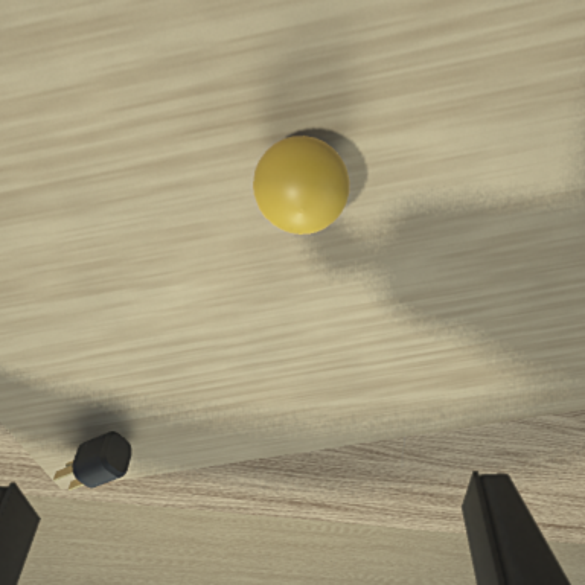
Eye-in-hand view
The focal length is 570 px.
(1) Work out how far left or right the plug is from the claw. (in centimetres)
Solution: left: 12.2
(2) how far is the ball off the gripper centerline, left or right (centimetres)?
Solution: right: 0.8
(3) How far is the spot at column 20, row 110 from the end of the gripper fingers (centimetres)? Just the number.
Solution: 19.6
